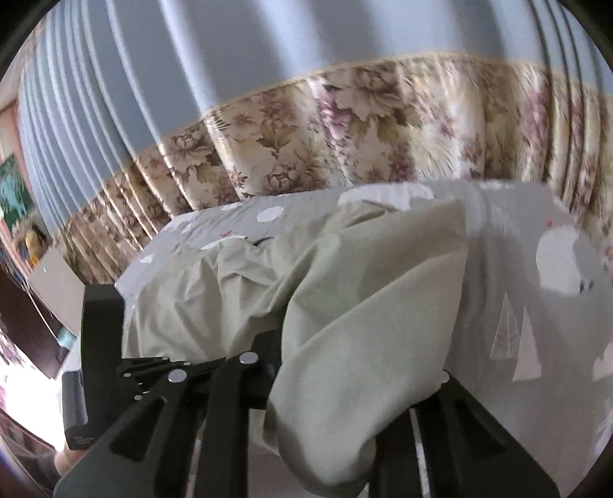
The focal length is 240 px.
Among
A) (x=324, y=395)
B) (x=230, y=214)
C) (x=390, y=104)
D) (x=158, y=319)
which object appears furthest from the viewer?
(x=230, y=214)

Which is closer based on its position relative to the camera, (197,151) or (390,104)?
(390,104)

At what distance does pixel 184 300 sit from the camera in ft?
0.914

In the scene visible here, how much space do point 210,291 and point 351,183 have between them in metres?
0.377

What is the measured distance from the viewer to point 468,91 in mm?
262

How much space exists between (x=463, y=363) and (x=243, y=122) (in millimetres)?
567

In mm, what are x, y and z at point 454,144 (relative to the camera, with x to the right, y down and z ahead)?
(284, -206, 353)

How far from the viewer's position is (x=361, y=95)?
38.0cm

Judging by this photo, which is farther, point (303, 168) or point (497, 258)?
point (303, 168)

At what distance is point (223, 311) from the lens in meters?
0.258

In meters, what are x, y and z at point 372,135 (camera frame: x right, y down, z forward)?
(0.136, -0.243, 0.436)

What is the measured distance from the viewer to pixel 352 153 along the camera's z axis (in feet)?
1.489

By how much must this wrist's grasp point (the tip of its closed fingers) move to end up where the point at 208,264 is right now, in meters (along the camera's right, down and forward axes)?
(-0.132, -0.019, 0.167)

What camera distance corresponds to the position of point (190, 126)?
0.539 m

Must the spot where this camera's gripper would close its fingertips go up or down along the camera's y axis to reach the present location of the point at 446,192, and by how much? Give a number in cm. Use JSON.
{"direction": "up", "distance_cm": 13.9}

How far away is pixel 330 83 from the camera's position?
0.359 metres

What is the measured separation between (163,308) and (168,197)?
558 millimetres

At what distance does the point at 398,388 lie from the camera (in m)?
0.058

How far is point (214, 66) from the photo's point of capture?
0.365 metres

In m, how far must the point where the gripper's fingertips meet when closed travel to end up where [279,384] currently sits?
0.060

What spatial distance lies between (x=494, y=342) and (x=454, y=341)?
0.042 metres

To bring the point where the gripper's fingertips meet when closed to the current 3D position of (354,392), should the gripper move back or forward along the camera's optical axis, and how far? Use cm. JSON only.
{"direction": "back", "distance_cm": 6.8}

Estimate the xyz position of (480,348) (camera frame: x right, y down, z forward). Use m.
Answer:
(0.155, 0.086, 0.156)

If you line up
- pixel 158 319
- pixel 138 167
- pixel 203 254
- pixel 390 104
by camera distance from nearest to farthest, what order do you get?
1. pixel 158 319
2. pixel 203 254
3. pixel 390 104
4. pixel 138 167

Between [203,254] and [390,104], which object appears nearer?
[203,254]

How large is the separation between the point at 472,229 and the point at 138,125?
0.880 meters

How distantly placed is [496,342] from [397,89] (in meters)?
0.474
